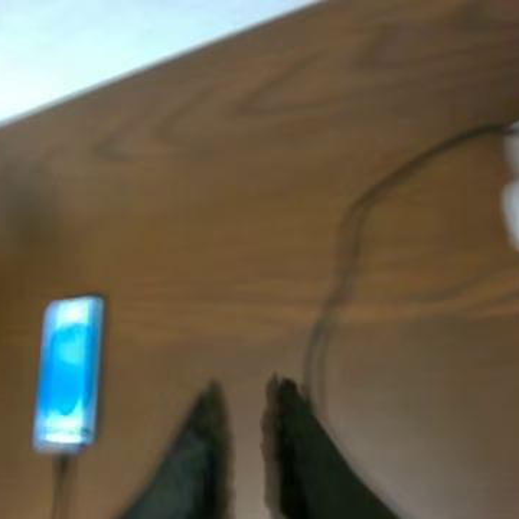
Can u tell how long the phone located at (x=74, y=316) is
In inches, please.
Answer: 6.6 inches
